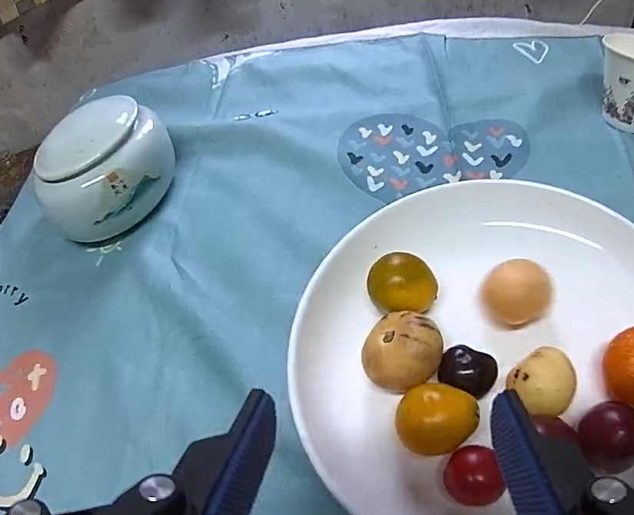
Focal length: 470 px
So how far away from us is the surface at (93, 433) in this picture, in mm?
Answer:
278 millimeters
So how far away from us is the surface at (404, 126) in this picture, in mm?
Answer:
413 millimeters
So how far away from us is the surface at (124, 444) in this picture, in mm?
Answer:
270 millimeters
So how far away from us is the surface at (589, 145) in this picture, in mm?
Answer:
362 millimeters
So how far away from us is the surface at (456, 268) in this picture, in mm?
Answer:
302 millimeters
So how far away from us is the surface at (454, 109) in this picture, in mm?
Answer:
414 millimeters
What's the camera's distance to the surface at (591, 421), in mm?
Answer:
195 millimeters
